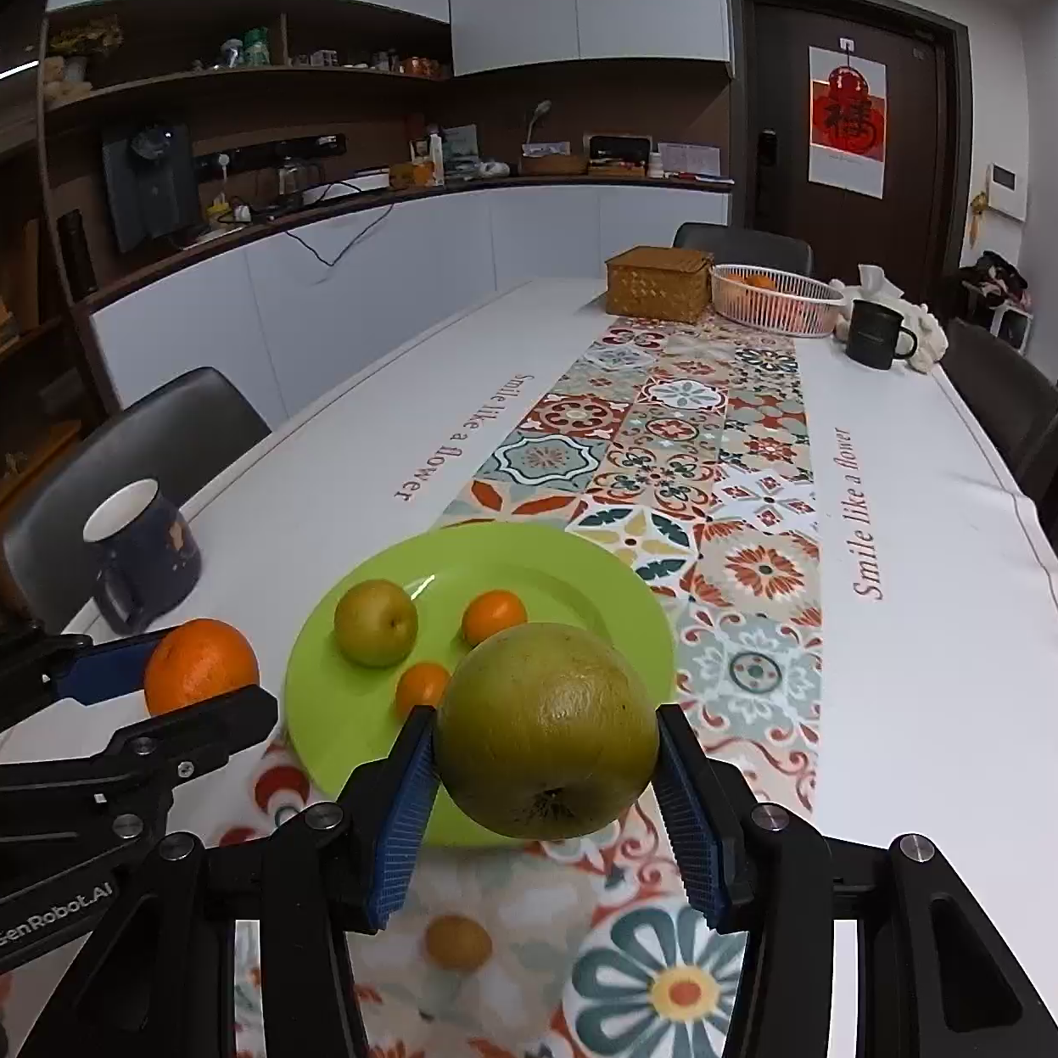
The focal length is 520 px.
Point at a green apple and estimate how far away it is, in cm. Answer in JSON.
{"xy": [545, 733], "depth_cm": 9.7}
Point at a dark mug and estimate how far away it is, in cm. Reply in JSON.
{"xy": [139, 534], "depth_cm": 29.7}
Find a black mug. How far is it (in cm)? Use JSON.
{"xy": [875, 327], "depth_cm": 62.0}
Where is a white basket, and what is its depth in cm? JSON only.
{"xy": [803, 308], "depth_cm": 70.7}
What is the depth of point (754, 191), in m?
1.56
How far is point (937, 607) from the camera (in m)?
0.31
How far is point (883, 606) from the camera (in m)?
0.31
